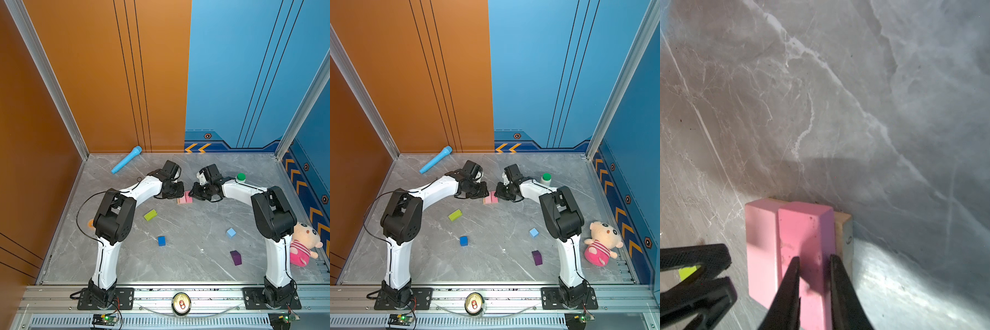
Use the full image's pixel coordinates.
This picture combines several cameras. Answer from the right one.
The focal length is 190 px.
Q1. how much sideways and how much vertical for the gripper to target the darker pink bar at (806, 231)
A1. left by 3 millimeters, up by 16 millimeters

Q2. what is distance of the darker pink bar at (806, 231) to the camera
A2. ~93 millimeters

